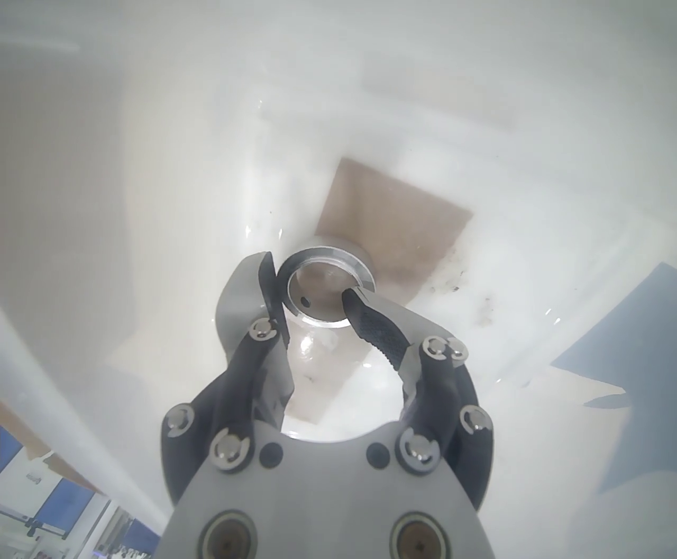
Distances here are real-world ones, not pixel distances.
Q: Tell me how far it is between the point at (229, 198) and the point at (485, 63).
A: Straight line: 11.6 cm.
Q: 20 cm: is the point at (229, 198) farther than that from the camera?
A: no
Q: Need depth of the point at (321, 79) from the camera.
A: Approximately 9.1 cm.
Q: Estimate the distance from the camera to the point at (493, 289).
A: The camera is 12.6 cm from the point at (493, 289).
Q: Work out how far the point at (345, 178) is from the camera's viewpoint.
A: The point at (345, 178) sits about 10.9 cm away.
